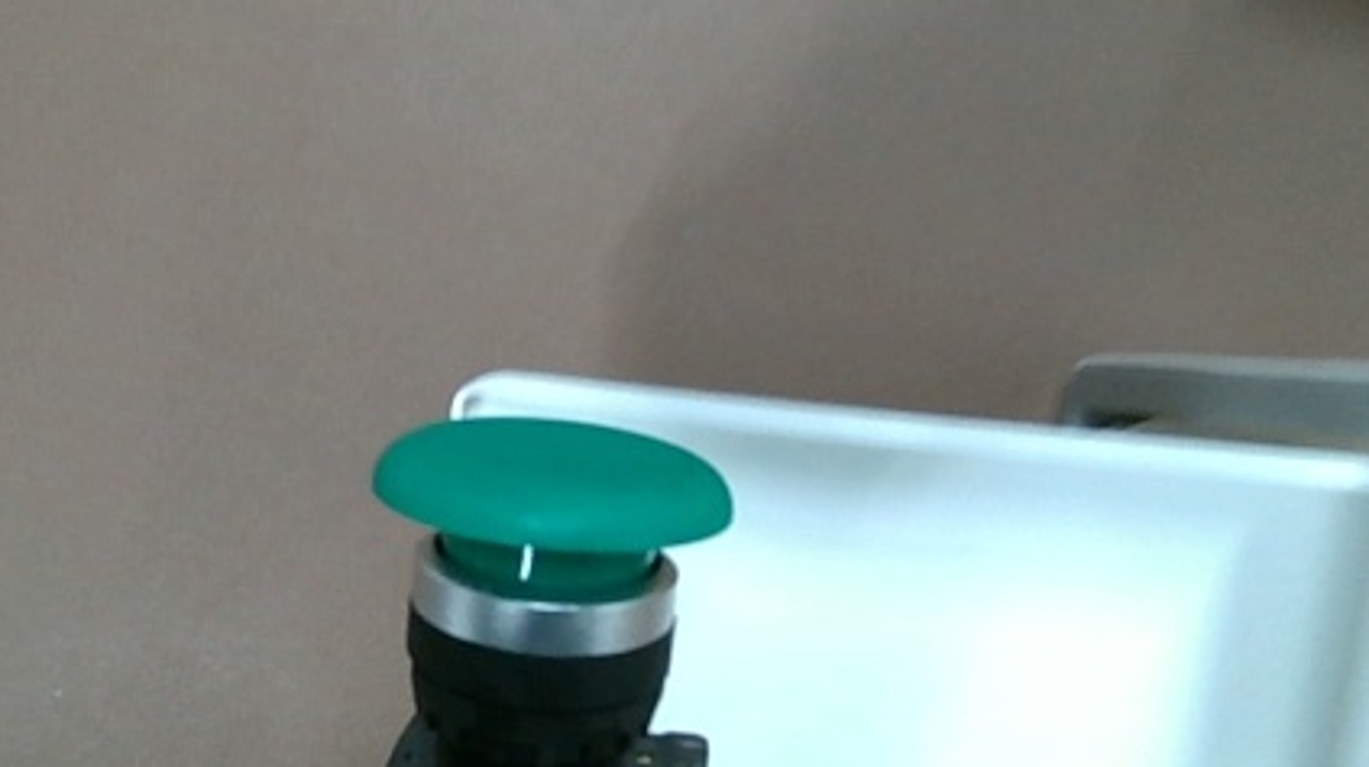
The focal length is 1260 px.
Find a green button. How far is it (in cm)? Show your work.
Pixel: (548, 483)
Endpoints: (381, 500), (730, 520)
Size in pixels = sqrt((730 - 381)^2 + (520 - 500)^2) = 350 px
Physical size: about 3.8 cm
Distance = focal length * physical size / size in pixels = 1260 * 3.8 / 350 = 13.7 cm
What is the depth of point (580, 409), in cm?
24.6
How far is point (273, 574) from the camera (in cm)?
35.0
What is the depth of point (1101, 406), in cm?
32.7
